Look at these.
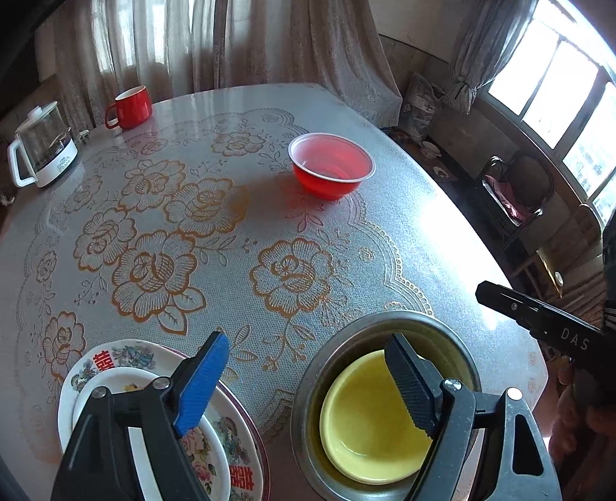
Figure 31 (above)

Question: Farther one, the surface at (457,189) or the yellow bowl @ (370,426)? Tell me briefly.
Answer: Probably the surface at (457,189).

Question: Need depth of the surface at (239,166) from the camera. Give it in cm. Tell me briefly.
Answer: The camera is 33.5 centimeters from the surface at (239,166).

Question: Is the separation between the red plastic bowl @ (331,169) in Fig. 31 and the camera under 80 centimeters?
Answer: Yes.

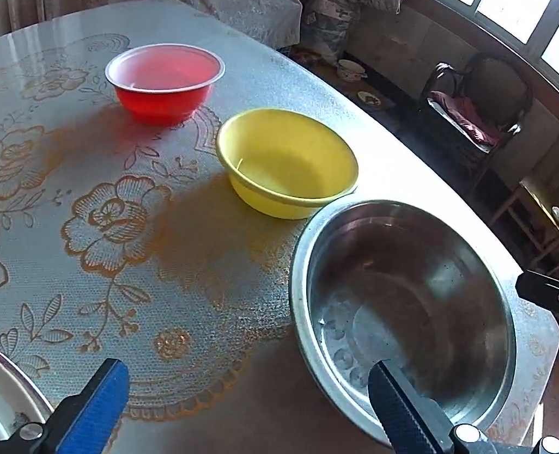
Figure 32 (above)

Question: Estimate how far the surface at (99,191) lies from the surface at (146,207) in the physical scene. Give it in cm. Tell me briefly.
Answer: The distance is about 4.5 centimeters.

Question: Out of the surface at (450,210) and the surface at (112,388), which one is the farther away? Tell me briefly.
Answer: The surface at (450,210) is more distant.

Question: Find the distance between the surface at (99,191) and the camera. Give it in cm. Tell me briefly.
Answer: I'd say 24.1 centimeters.

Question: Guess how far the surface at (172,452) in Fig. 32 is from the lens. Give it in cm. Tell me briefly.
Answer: It's roughly 14.6 centimeters from the lens.

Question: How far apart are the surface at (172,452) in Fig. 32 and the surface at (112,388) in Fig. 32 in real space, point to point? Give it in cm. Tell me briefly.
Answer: Estimated: 9.4 centimeters.

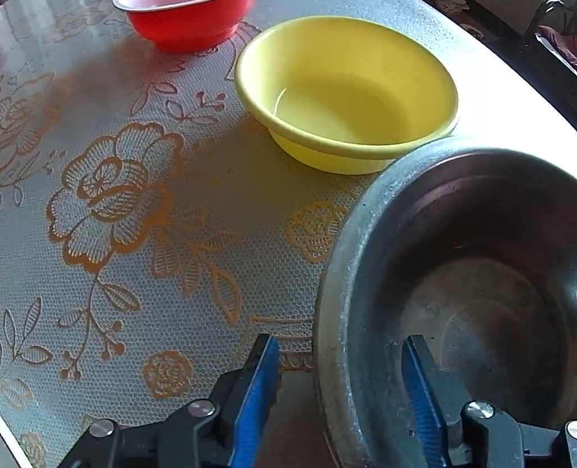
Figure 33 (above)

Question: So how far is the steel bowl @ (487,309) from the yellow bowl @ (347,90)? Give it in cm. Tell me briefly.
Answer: approx 15.2 centimeters

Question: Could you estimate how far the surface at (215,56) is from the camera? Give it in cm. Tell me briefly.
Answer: It's about 22.3 centimeters away.

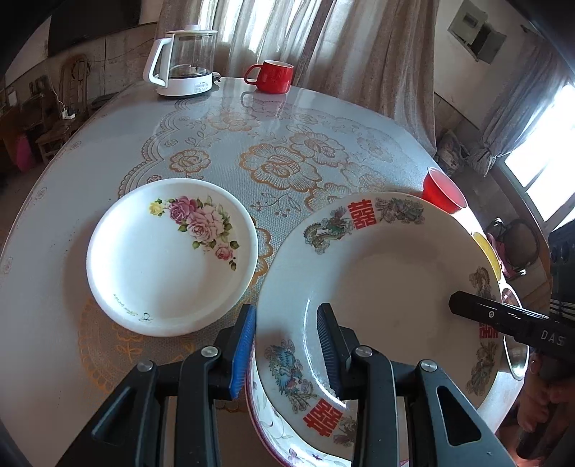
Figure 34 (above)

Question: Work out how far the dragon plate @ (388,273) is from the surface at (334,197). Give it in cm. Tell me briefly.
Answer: Close to 15.8 centimeters.

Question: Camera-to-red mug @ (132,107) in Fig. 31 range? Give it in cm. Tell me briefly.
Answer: Around 34.7 centimeters.

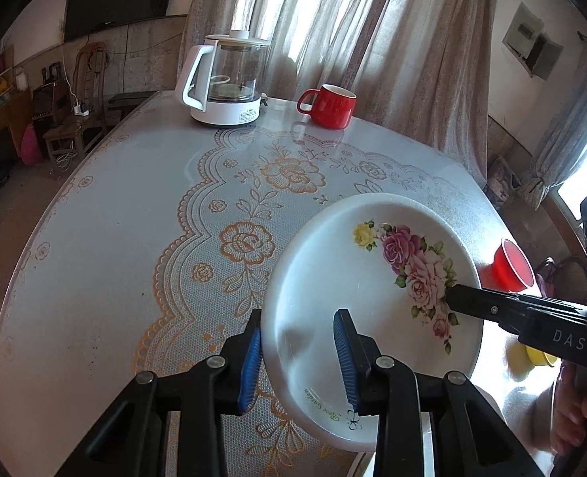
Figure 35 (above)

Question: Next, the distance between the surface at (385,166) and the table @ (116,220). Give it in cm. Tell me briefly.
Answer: Looks like 45.6 centimeters.

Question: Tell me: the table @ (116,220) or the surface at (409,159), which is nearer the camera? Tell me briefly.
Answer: Pretty sure it's the table @ (116,220).

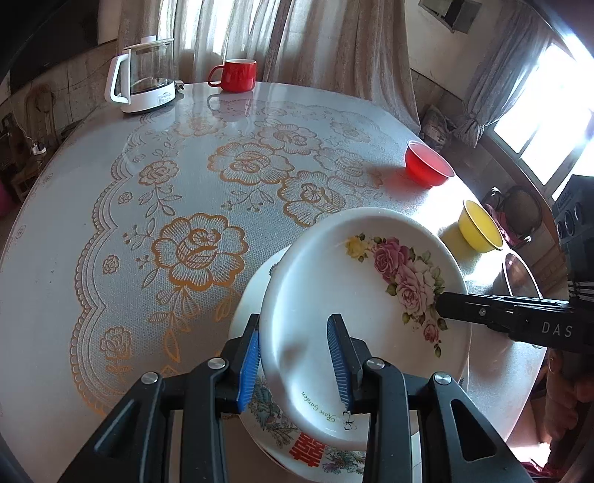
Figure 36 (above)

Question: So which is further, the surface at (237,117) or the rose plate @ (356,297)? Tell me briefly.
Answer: The surface at (237,117), I'd say.

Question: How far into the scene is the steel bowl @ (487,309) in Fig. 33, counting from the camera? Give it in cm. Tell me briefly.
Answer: The depth is 14.5 centimeters.

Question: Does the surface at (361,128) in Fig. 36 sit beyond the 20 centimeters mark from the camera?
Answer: Yes.

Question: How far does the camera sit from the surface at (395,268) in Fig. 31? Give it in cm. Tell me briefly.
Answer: I'd estimate 27.3 centimeters.

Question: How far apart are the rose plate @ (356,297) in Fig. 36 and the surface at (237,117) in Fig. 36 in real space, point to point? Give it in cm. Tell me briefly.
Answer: Around 39.2 centimeters.

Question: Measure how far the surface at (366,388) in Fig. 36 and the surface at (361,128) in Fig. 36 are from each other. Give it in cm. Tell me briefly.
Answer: My estimate is 53.6 centimeters.

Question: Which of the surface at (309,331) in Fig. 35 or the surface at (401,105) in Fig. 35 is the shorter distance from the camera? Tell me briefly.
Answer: The nearer one is the surface at (309,331) in Fig. 35.

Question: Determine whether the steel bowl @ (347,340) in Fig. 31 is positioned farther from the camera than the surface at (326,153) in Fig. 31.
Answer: No.

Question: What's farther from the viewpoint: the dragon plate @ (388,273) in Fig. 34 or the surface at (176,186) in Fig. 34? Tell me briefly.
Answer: The surface at (176,186) in Fig. 34.

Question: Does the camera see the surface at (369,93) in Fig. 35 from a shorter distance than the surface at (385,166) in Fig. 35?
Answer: No.

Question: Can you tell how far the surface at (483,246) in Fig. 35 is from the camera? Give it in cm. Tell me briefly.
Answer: Looks like 37.4 centimeters.

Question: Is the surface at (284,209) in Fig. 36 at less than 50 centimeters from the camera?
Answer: Yes.

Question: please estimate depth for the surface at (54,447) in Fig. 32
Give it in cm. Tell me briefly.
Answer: Close to 5.2 centimeters.

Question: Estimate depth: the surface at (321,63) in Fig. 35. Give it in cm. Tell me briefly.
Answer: I'd say 128.0 centimeters.

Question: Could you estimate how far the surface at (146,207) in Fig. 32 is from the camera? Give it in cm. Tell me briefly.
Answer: It's roughly 24.2 centimeters from the lens.

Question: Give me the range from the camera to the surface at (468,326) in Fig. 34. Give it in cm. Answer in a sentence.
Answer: The camera is 12.5 centimeters from the surface at (468,326) in Fig. 34.

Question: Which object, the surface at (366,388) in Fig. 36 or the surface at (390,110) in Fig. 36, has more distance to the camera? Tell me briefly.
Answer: That would be the surface at (390,110) in Fig. 36.

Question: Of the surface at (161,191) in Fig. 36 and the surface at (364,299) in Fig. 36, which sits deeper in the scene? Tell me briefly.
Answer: The surface at (161,191) in Fig. 36 lies farther out.

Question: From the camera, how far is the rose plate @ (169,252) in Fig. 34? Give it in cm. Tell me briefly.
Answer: Estimated at 17.8 centimeters.

